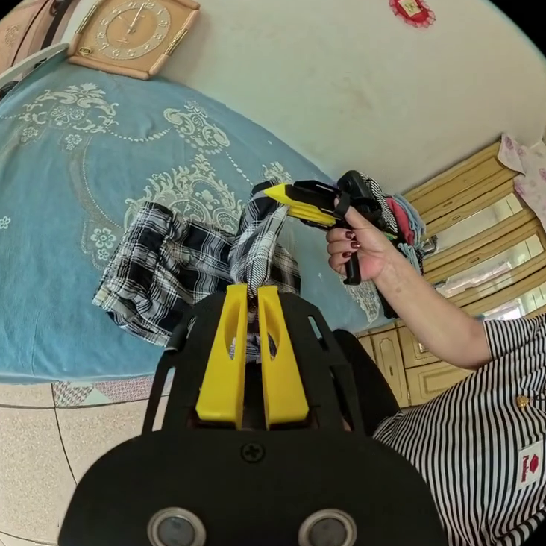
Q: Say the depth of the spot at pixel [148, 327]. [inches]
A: 10.9 inches
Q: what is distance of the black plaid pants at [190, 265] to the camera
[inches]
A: 14.6 inches
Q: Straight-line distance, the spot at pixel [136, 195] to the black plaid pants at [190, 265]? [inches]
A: 8.2 inches
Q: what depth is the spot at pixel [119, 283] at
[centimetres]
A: 24.5 centimetres
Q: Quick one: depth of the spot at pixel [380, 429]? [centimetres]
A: 40.9 centimetres
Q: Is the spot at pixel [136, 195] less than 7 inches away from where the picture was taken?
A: No
